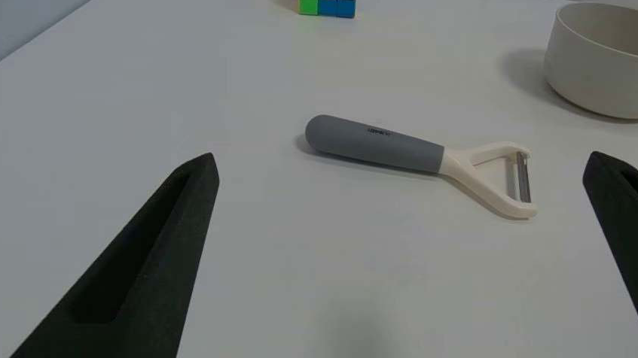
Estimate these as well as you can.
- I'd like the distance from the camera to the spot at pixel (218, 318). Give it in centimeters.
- 21.7 centimeters
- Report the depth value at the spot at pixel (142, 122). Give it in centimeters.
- 33.1 centimeters
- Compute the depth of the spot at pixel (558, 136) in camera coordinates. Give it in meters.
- 0.337 meters
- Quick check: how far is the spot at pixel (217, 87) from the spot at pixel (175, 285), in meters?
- 0.294 meters
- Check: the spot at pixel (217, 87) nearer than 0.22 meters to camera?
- No
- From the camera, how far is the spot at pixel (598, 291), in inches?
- 9.1 inches
